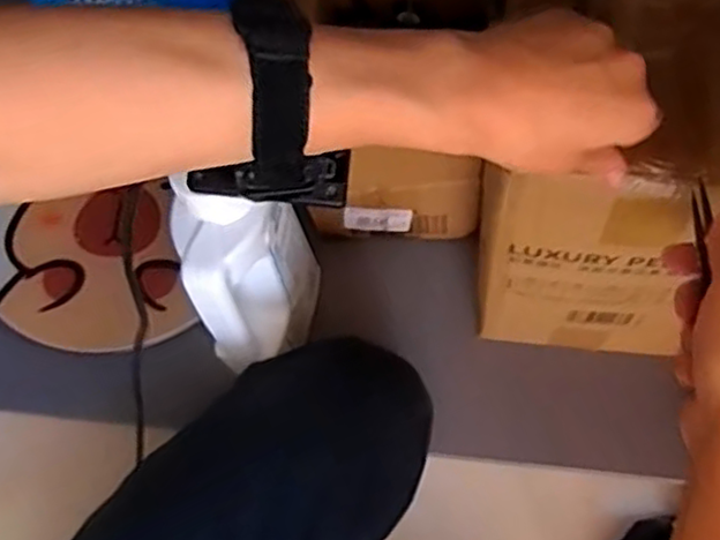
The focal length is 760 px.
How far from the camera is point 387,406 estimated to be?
551mm

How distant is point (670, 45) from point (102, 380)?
21.35 inches

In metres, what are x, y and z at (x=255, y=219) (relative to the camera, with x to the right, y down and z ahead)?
(-0.068, -0.033, 0.532)

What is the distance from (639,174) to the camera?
0.402 m

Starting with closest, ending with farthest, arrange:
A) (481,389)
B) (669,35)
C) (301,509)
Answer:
(669,35) → (301,509) → (481,389)

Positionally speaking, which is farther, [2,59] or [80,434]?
[80,434]

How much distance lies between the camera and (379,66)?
0.307 metres

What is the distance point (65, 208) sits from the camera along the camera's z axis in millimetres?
742

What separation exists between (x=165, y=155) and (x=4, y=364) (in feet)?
1.680

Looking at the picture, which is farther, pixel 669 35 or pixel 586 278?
pixel 586 278

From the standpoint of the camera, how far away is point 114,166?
0.936ft

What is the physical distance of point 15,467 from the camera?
2.686 feet

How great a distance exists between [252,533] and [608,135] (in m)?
0.335

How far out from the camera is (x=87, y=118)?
0.887 ft

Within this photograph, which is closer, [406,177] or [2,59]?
[2,59]

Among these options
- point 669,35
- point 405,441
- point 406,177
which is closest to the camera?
point 669,35

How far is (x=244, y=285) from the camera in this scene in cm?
54.8

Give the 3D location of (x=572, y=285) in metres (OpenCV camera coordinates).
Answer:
(0.152, 0.011, 0.528)

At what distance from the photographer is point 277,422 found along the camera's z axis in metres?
0.530

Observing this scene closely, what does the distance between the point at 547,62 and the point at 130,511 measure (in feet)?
1.261

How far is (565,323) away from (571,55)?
1.008 feet

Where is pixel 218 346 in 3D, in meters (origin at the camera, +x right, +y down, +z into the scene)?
(-0.109, 0.061, 0.621)

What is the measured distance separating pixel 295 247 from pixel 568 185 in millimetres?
263
